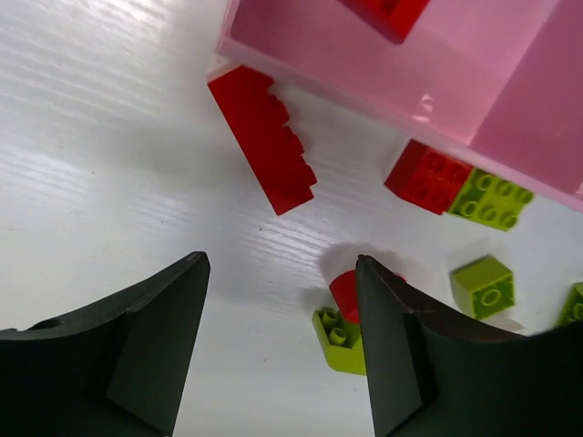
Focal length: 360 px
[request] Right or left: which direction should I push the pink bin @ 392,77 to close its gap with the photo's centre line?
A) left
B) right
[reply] A
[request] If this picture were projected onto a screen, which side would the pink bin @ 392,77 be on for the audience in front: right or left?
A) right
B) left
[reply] A
